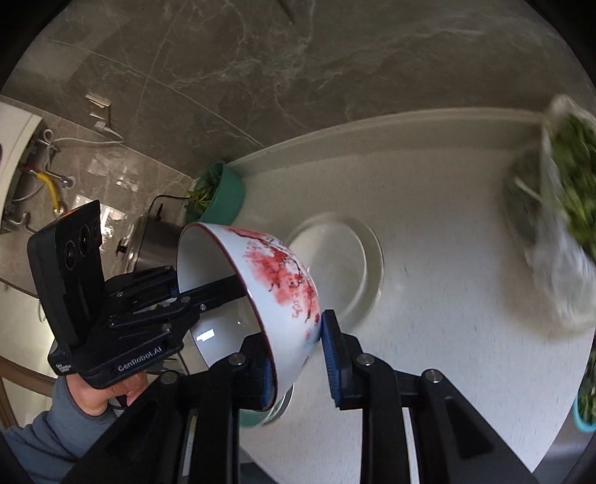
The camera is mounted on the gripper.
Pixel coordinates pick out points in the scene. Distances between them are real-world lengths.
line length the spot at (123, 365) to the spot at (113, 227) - 79.6 cm
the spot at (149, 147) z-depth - 55.9 cm
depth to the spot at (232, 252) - 9.1 cm
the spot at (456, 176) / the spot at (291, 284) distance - 25.6 cm
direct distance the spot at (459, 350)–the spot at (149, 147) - 86.9 cm
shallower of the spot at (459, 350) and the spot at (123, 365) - The spot at (123, 365)
